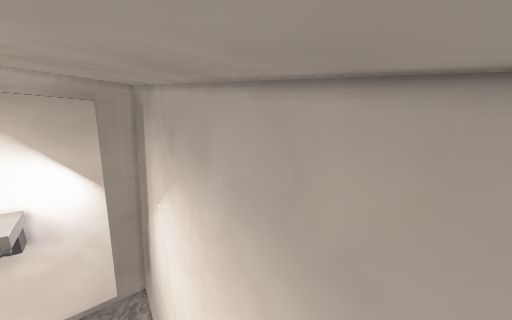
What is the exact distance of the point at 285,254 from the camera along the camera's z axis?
0.37 metres

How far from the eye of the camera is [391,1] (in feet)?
0.28

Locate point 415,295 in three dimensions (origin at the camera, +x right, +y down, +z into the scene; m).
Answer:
(0.187, 0.159, 0.213)

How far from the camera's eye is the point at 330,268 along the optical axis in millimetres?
296

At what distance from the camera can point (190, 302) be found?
3.037ft

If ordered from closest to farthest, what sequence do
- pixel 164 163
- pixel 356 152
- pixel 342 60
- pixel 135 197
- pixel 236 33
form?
pixel 236 33, pixel 342 60, pixel 356 152, pixel 164 163, pixel 135 197

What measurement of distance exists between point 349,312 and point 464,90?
32.1 centimetres

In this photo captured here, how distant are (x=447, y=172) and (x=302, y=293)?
0.31 metres

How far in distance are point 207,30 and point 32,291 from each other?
2.19 m

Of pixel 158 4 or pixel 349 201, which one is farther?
pixel 349 201

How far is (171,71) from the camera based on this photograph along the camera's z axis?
43.0 centimetres

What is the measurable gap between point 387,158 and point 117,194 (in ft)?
8.19

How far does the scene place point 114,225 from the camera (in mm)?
2086

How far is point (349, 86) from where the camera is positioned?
0.821 ft

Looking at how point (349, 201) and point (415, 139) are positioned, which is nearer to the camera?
point (415, 139)

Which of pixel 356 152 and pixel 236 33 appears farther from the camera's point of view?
pixel 356 152

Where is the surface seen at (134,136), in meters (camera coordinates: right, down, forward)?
(-1.305, -0.252, 1.953)

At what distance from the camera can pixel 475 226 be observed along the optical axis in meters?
0.17

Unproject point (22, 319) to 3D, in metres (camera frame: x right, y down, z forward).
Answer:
(-1.675, 1.144, 1.304)

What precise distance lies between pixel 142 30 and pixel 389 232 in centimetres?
35.0

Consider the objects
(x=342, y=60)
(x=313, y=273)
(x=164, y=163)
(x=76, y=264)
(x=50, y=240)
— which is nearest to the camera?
(x=342, y=60)

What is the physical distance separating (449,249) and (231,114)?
0.45 meters

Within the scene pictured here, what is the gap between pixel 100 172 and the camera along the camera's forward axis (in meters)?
1.33
